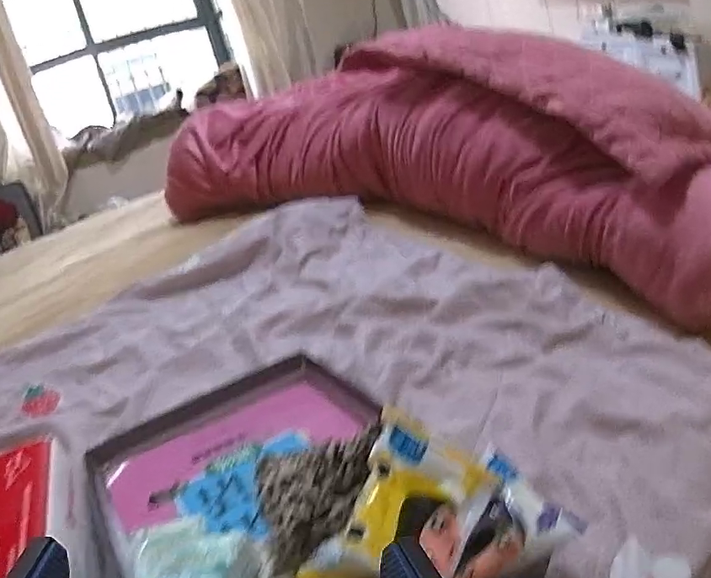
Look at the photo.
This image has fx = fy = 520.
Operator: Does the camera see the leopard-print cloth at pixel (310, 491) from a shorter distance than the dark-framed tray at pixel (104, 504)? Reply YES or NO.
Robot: YES.
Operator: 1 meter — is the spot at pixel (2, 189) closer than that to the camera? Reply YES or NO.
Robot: NO.
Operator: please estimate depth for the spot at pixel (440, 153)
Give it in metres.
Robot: Maybe 0.781 meters.
